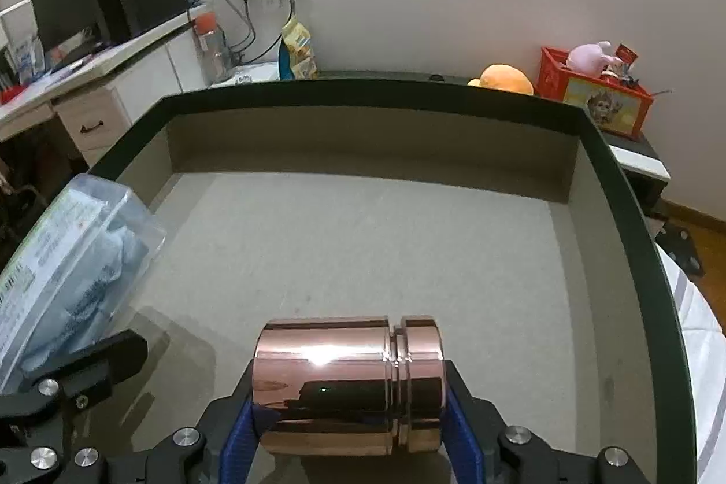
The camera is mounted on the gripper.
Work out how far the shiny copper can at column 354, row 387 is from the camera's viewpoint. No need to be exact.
about 9 cm
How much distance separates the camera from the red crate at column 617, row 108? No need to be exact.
about 70 cm
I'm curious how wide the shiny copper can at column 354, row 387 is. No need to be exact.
about 5 cm
